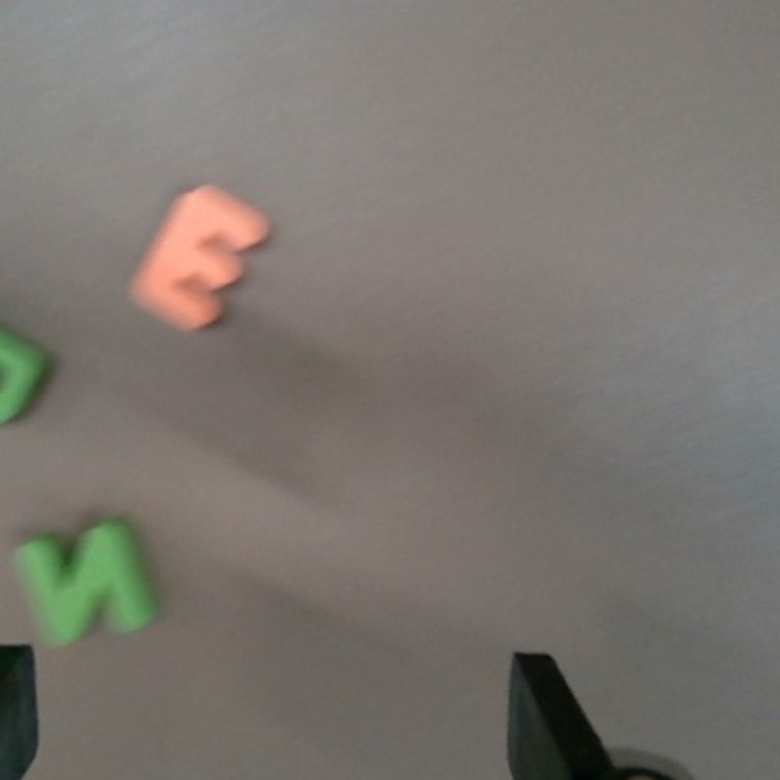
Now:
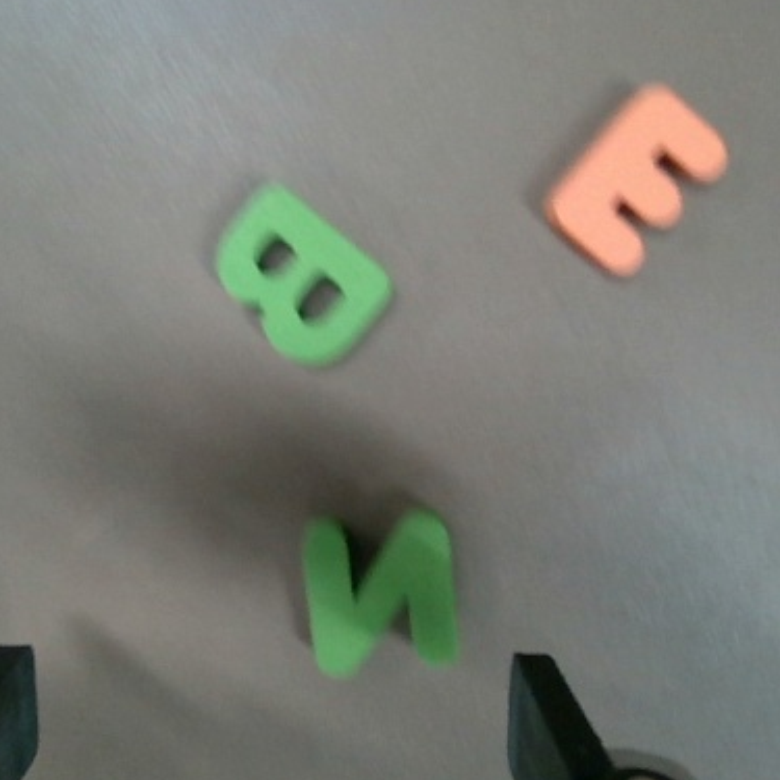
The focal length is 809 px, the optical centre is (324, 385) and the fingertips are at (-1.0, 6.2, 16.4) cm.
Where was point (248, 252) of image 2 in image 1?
out of view
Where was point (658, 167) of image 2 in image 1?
[214, 248]
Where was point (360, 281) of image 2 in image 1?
[19, 361]
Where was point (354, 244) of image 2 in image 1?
[14, 333]
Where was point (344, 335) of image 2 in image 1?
[13, 402]
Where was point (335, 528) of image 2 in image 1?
[43, 536]
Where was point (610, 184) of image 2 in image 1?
[175, 268]
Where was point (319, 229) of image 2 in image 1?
out of view
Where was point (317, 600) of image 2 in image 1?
[34, 591]
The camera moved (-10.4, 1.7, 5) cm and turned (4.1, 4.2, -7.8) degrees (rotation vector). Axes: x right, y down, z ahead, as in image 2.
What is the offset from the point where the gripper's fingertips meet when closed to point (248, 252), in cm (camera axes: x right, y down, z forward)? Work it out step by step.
Same point in image 1: out of view, so can't triangulate
Depth ≈ 15.4 cm
Right of the camera = (x - centre x) * depth / focal length = (248 - 324) * 15.4 / 809 = -1.4 cm
Down from the camera = (y - centre y) * depth / focal length = (252 - 385) * 15.4 / 809 = -2.5 cm
Offset = (right, down, depth) - fingertips = (-1.4, -2.5, 15.4) - (-1.0, 6.2, 16.4) = (-0.4, -8.7, -1.0) cm
Would closing now pinch that exact spot? no
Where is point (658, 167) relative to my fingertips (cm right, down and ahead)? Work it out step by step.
Same point in image 1: (214, 248)
Lens distortion: small
Without the rotation = (214, 248) rotated by (-4.1, -4.2, 7.8) degrees = (170, 288)
Disparity in x = 170 - 658 = -488 px
Pixels from centre = 170 - 324 = -154 px
Depth = (focal length * move right - pixels from centre * move ahead) / disparity = (809 * (-10.4) - (-154) * 5) / (-488) = (-8413.6 - (-770)) / (-488) = -7643.6 / (-488) = 15.7 cm
Right of the camera = (x - centre x) * depth / focal length = (658 - 324) * 15.7 / 809 = 6.5 cm
Down from the camera = (y - centre y) * depth / focal length = (167 - 385) * 15.7 / 809 = -4.2 cm
Offset = (right, down, depth) - fingertips = (6.5, -4.2, 15.7) - (-1.0, 6.2, 16.4) = (7.5, -10.4, -0.7) cm
Would closing now pinch that exact spot? no
